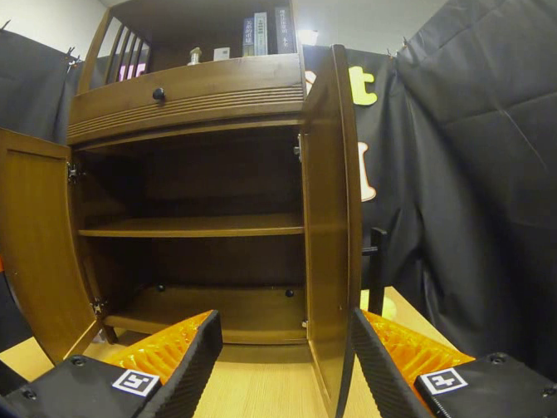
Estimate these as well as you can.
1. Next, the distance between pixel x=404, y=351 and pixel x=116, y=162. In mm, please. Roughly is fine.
~814 millimeters
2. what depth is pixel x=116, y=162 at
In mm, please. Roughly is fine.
~670 millimeters
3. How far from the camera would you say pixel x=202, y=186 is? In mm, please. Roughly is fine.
~821 millimeters
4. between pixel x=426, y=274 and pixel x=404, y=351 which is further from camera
pixel x=426, y=274
